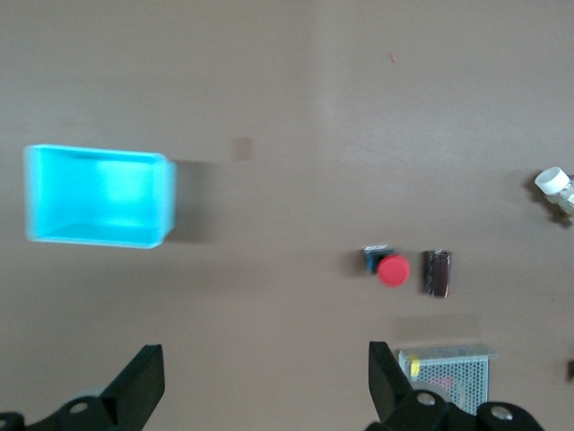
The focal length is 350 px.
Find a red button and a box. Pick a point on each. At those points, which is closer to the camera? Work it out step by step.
Red button: pixel (393, 269), depth: about 41.7 cm
Box: pixel (94, 197), depth: about 46.1 cm
Comparison: 41.7 < 46.1
Closer: red button
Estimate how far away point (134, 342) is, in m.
0.490
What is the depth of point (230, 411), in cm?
51.0
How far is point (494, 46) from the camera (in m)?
0.459
